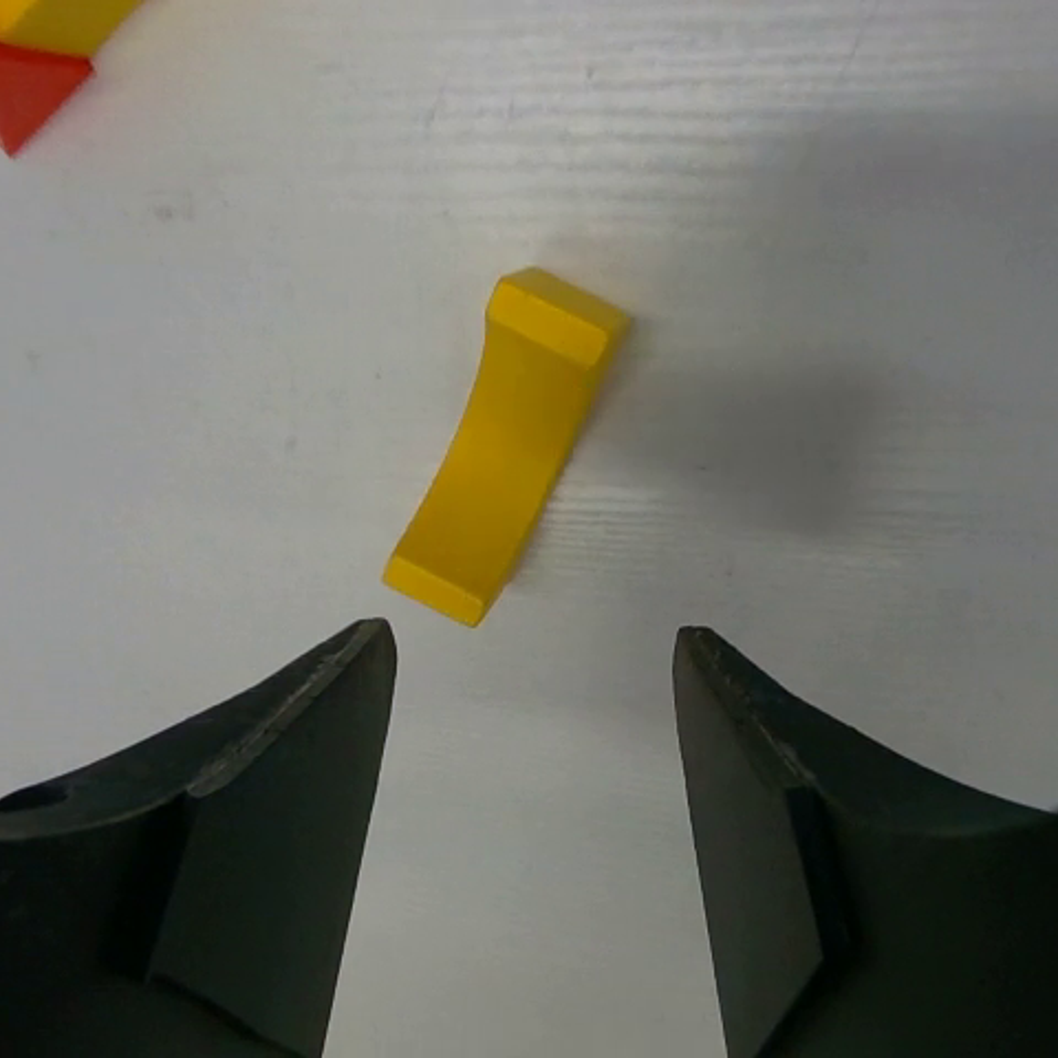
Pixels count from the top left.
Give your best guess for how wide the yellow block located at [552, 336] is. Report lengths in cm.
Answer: 2.5 cm
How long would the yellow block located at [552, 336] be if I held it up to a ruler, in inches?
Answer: 3.0 in
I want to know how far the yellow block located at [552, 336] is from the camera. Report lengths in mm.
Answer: 173 mm
